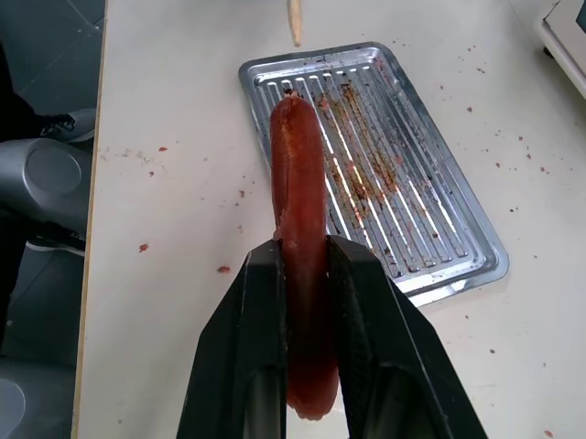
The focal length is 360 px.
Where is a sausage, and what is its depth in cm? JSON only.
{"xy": [301, 274], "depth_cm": 8.7}
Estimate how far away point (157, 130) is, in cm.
27.6
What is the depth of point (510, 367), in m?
0.22
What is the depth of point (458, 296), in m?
0.24
